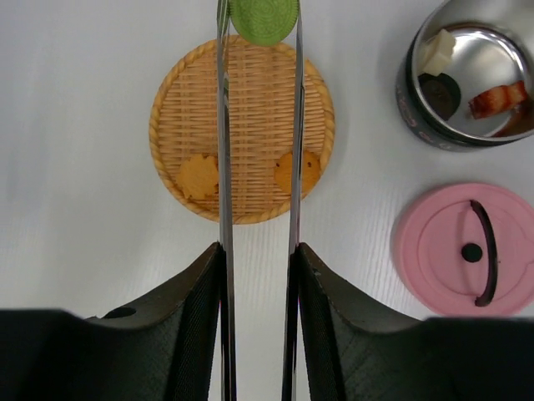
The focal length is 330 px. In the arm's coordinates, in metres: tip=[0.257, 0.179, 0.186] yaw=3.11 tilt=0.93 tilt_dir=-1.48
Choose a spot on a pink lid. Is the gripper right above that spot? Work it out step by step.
Pink lid: at (444, 271)
Spot straight below the gripper: (289, 231)
Offset right in the image ≈ 0.137 m
Offset up in the image ≈ -0.033 m
Image right, in the arm's axes = (cos(yaw), sin(yaw)) = (cos(3.11), sin(3.11)) = (-1.000, 0.032)
Image up, in the arm's axes = (-sin(yaw), cos(yaw)) = (-0.032, -1.000)
Move = offset right * image right + offset up * image up = 0.137 * (-1.000, 0.032) + (-0.033) * (-0.032, -1.000) = (-0.136, 0.037) m
Target = tip + move = (0.257, 0.179) + (-0.136, 0.037) = (0.121, 0.216) m
Length of the move = sqrt((-0.136)^2 + 0.037^2) = 0.141 m
Lined up (within 0.02 m)? 0.141 >= 0.02, so no
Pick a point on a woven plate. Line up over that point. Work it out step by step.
Woven plate: at (260, 71)
Spot straight below the gripper: (289, 231)
Offset right in the image ≈ -0.027 m
Offset up in the image ≈ 0.152 m
Image right, in the arm's axes = (cos(yaw), sin(yaw)) = (cos(3.11), sin(3.11)) = (-1.000, 0.032)
Image up, in the arm's axes = (-sin(yaw), cos(yaw)) = (-0.032, -1.000)
Move = offset right * image right + offset up * image up = -0.027 * (-1.000, 0.032) + 0.152 * (-0.032, -1.000) = (0.022, -0.153) m
Target = tip + move = (0.257, 0.179) + (0.022, -0.153) = (0.279, 0.026) m
Length of the move = sqrt(0.022^2 + (-0.153)^2) = 0.155 m
Lined up before the move (within 0.02 m)? 0.155 >= 0.02, so no
